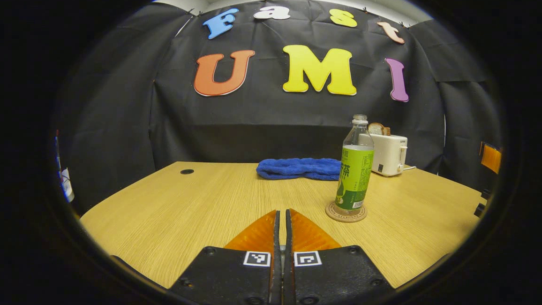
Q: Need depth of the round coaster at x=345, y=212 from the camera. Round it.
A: 23 centimetres
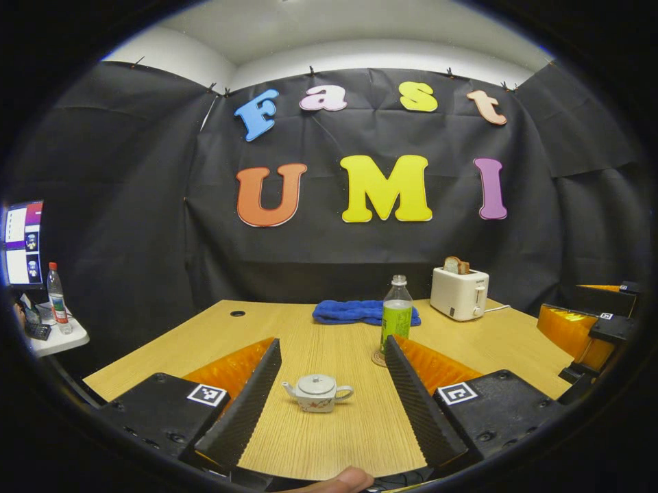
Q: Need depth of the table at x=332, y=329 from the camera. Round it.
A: 57 centimetres
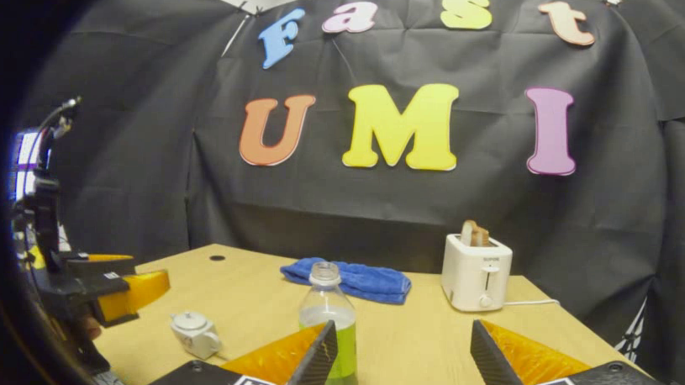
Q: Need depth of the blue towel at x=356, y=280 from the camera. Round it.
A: 63 centimetres
